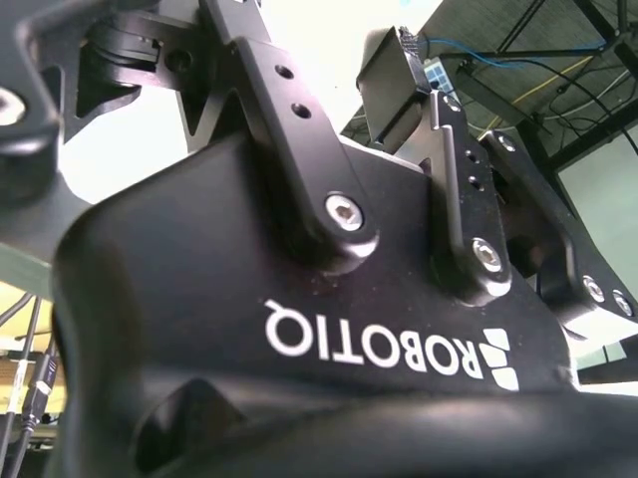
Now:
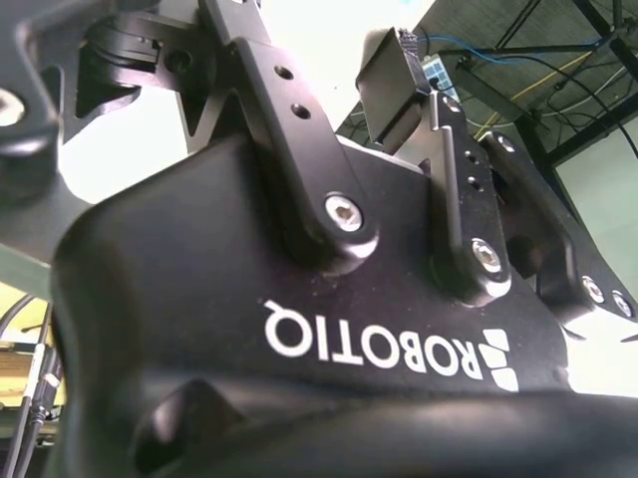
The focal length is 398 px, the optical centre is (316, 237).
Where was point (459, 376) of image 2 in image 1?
moved
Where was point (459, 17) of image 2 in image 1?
[460, 20]
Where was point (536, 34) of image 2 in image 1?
[539, 37]
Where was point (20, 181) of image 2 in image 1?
on the gripper
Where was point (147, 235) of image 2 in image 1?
on the gripper
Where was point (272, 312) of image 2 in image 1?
moved
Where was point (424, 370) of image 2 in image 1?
moved
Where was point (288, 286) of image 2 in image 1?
moved
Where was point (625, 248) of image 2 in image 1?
[628, 255]
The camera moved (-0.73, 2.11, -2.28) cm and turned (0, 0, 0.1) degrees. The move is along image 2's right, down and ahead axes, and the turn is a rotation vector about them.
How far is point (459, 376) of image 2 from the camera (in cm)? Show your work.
In image 1: it moved, so can't triangulate
Estimated depth: about 7.8 cm
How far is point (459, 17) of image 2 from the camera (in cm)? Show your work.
In image 1: (460, 20)
Lens distortion: small
Corrected for the turn = (460, 20) rotated by (0, 0, -0.1) degrees = (460, 20)
Shift in y = 20 - 17 = 3 px, too small to triangulate
Estimated depth: about 125.2 cm
